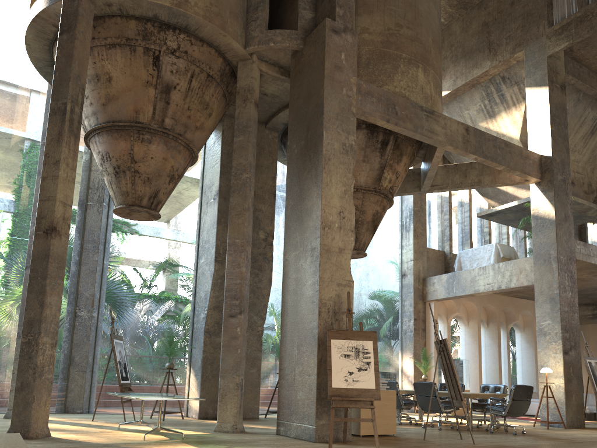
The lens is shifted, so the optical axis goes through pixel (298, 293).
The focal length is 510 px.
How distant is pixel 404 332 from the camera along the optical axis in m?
15.6

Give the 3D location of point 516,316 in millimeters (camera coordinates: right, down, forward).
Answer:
(7412, 785, 17392)

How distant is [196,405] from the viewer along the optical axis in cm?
1029

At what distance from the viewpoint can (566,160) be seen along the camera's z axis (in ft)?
40.5

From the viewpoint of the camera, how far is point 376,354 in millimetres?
6941

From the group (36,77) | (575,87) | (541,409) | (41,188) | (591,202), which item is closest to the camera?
(41,188)

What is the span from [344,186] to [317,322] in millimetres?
2147

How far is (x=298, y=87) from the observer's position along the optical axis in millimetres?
8590

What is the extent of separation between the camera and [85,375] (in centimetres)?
1065

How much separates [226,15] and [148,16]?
124 centimetres

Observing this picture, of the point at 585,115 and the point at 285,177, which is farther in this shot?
the point at 285,177

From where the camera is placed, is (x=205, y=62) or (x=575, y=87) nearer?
(x=205, y=62)

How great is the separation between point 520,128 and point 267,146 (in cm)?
773

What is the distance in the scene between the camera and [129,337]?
41.8 metres

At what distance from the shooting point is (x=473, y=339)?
16.4 meters

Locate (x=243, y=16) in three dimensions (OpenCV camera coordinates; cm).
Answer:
(-94, -473, 874)

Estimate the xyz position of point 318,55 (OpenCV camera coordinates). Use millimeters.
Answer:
(320, -3773, 8139)

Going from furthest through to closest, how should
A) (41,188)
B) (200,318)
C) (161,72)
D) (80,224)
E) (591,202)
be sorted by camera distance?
(80,224)
(591,202)
(200,318)
(161,72)
(41,188)

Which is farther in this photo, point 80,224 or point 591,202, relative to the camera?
point 80,224

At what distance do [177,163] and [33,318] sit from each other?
3755mm

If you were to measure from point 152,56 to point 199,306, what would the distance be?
485 cm

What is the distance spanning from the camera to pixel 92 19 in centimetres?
771

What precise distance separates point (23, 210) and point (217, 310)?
122 ft
